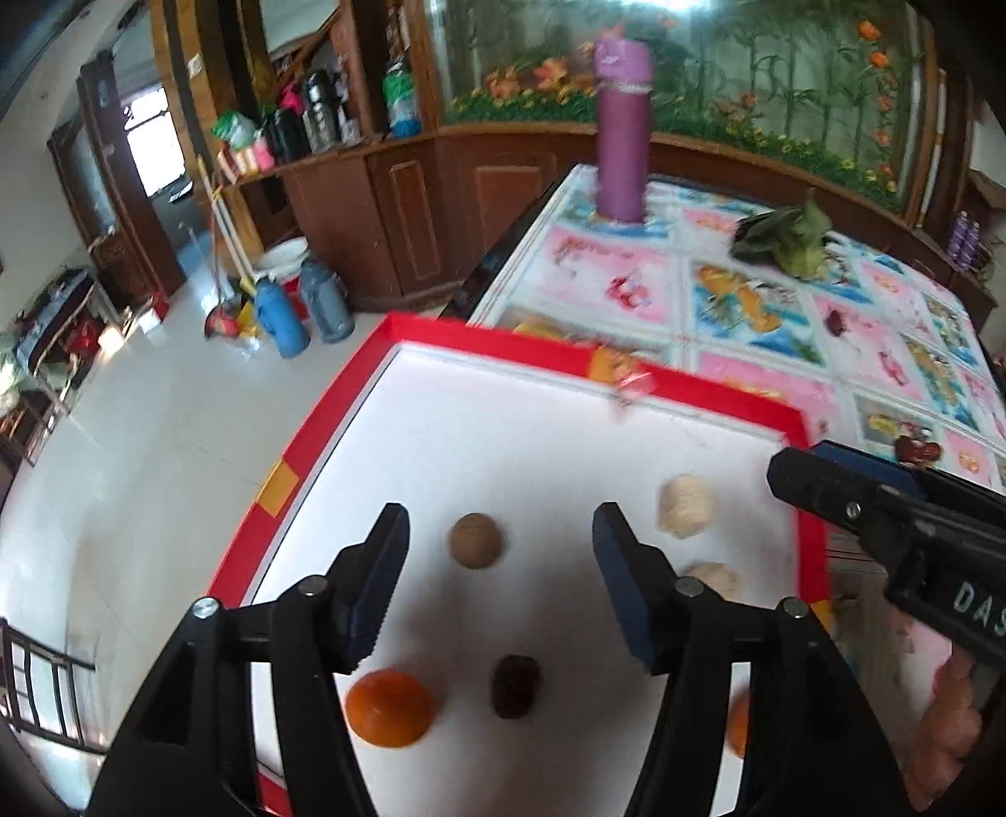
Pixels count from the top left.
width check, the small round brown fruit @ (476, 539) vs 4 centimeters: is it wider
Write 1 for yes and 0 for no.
0
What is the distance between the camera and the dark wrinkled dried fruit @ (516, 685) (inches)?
I'd estimate 4.4 inches.
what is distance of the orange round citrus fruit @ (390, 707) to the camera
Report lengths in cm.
Close to 9.8 centimeters.
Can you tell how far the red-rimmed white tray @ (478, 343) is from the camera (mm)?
Its depth is about 224 millimeters.
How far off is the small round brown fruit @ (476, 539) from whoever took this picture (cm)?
Roughly 14.7 centimeters.
